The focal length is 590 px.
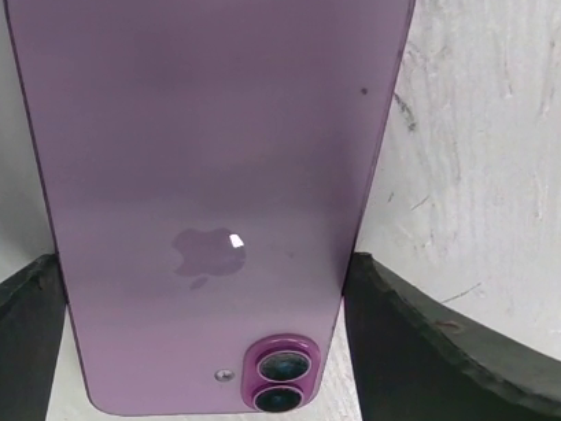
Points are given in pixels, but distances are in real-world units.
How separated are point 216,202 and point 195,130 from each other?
0.74 inches

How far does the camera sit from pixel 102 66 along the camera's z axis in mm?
104

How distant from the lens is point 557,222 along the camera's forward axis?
0.524ft

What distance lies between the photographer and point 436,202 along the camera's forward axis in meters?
0.15

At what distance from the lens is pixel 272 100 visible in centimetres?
11.3

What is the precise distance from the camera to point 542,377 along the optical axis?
3.18 inches

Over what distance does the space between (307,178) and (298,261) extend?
2.5 centimetres

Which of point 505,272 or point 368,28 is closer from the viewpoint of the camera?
point 368,28

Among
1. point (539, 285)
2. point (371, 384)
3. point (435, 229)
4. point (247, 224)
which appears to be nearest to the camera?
point (371, 384)

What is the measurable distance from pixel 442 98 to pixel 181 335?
3.43 inches

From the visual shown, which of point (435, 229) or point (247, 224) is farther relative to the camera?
point (435, 229)

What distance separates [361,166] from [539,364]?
5.5 centimetres

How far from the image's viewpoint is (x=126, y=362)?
0.16 metres

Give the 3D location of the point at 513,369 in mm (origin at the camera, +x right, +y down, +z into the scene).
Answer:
(31, 21, 84)

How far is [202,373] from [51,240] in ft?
0.19

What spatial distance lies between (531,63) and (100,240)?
0.10 meters

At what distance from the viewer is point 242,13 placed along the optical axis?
101 millimetres

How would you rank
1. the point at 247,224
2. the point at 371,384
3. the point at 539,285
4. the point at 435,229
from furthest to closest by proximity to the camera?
1. the point at 539,285
2. the point at 435,229
3. the point at 247,224
4. the point at 371,384

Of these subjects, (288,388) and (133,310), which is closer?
(133,310)

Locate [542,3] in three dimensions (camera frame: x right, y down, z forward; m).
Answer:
(0.049, -0.039, 0.117)

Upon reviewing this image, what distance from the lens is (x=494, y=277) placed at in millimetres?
171

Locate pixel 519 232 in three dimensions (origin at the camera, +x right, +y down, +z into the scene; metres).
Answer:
(0.061, 0.005, 0.160)

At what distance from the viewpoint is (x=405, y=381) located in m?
0.08
